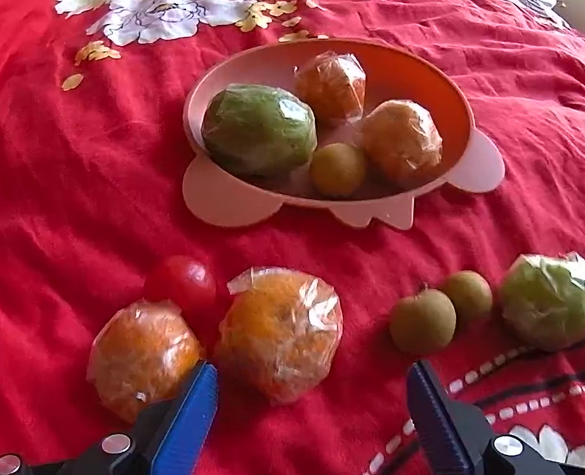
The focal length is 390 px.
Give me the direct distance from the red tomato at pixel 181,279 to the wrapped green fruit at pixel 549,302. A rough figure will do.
approx. 0.14 meters
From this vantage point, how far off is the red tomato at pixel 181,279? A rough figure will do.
approx. 0.14 meters
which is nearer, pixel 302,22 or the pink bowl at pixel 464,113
the pink bowl at pixel 464,113
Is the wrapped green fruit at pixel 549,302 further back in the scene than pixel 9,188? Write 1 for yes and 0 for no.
0
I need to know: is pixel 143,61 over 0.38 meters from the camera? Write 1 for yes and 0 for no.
0
